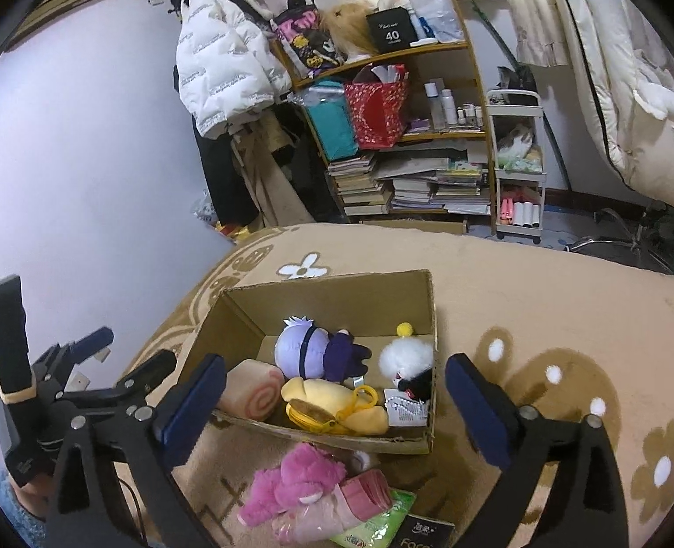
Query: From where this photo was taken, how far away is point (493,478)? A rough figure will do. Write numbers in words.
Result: Sixteen centimetres
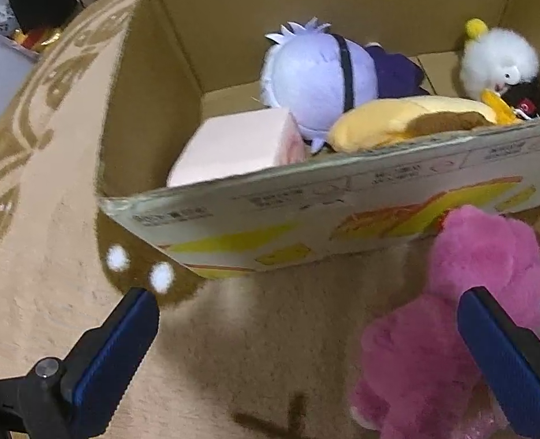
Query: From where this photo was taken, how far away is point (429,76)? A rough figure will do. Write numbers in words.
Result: Twenty-two centimetres
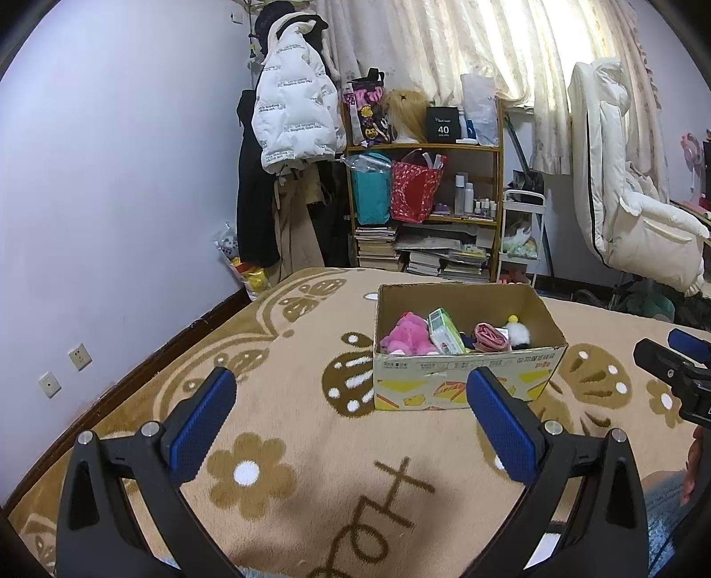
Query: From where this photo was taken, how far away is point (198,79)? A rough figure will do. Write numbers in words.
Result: Eighty-eight centimetres
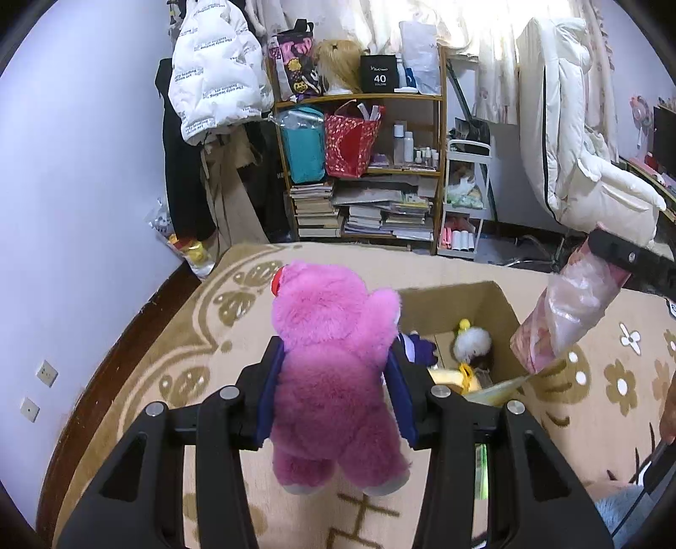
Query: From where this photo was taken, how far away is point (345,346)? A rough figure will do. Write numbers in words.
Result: Ten centimetres
